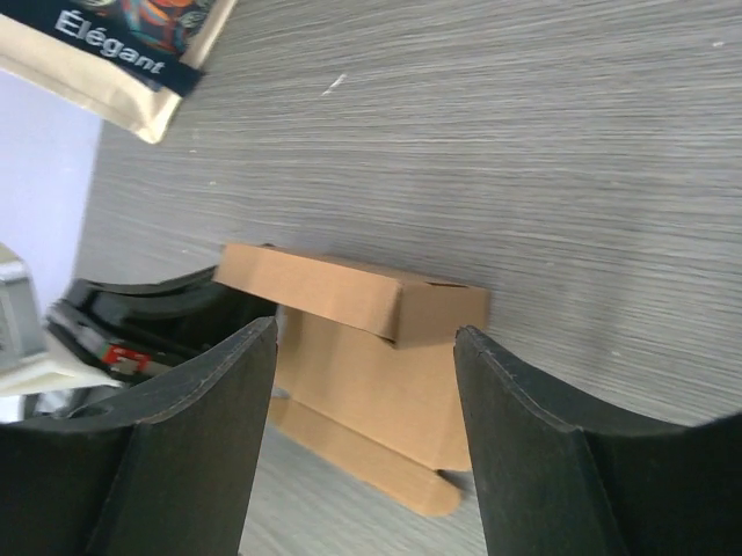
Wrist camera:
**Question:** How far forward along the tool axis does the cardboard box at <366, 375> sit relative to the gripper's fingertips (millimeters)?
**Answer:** 58 millimeters

